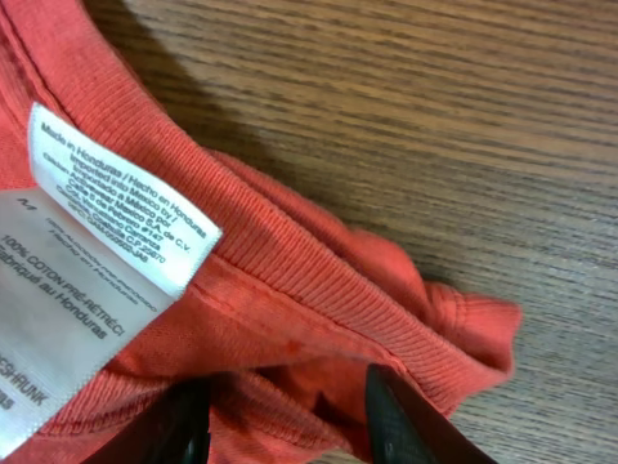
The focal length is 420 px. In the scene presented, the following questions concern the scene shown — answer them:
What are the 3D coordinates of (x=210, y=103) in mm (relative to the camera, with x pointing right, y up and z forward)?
(-26, 34, 109)

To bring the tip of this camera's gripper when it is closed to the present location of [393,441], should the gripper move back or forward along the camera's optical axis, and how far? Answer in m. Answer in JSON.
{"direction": "back", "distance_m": 0.034}

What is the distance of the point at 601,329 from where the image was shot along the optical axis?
4.56 inches

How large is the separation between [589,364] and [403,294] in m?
0.058

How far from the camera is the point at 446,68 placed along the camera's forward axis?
10.9 centimetres

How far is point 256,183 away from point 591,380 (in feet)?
0.349

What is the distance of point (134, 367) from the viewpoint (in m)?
0.101

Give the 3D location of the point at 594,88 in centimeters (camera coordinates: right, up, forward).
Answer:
(7.5, 3.8, 11.1)

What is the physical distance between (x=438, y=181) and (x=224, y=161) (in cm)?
5.6

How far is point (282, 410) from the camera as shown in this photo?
10.6 centimetres

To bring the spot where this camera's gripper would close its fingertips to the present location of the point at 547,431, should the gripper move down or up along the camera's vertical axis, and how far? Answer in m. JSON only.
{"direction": "down", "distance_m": 0.021}

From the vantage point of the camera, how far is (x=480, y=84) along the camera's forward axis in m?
0.110

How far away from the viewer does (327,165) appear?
0.111m

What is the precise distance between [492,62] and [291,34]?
0.053 m

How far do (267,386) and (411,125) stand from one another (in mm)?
77

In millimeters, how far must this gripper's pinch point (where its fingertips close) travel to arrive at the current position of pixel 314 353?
12

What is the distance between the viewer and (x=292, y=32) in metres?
0.108

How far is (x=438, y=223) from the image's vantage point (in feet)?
0.369

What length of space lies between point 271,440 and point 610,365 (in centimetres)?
9.5

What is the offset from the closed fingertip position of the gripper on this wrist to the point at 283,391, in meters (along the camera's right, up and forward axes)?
(-0.004, -0.006, 0.013)

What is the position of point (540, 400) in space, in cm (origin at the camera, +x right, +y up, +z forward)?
(6.4, -4.7, 11.7)

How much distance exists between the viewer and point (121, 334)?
0.080 metres
